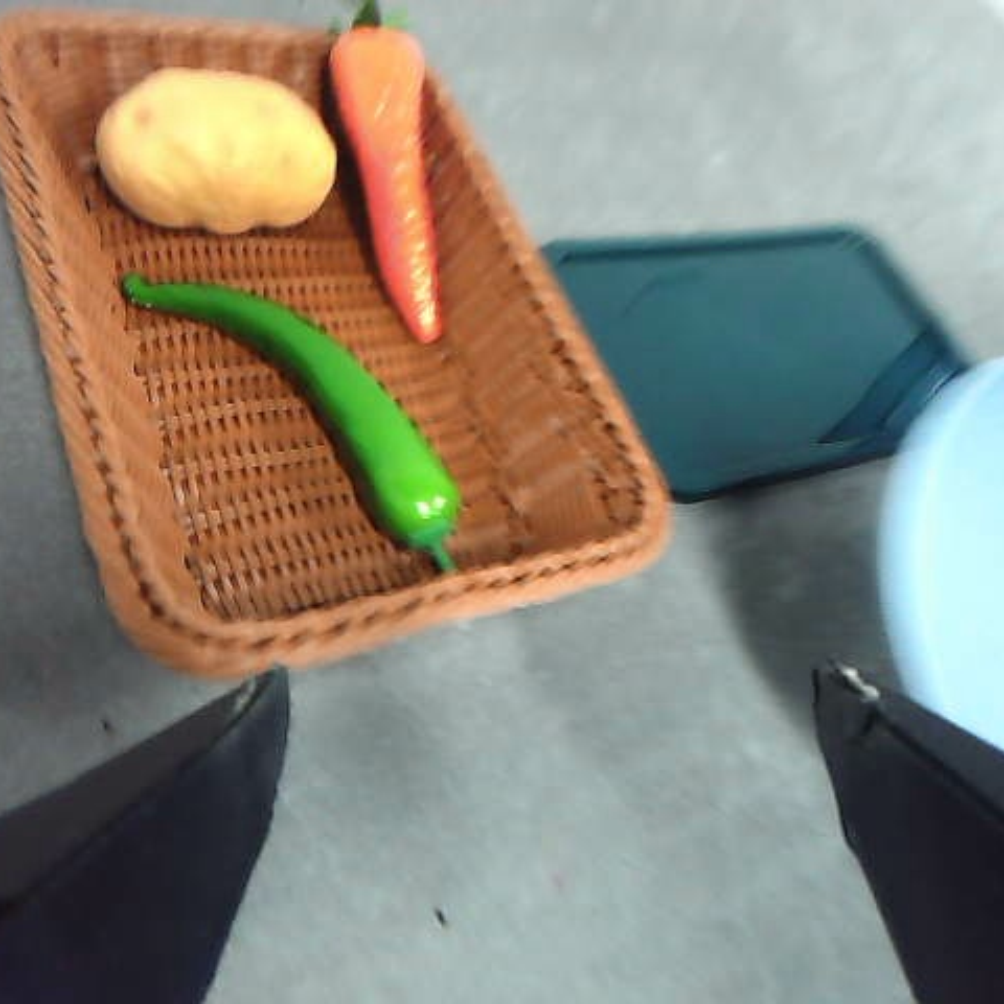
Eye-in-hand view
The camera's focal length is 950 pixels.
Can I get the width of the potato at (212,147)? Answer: My estimate is 6.3 centimetres.
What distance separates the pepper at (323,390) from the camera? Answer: Close to 36.0 centimetres.
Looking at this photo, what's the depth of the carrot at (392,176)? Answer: It's about 41.0 centimetres away.
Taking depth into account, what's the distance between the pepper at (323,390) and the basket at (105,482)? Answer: The distance is about 9.6 centimetres.
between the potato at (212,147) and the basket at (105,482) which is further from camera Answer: Looks like the potato.
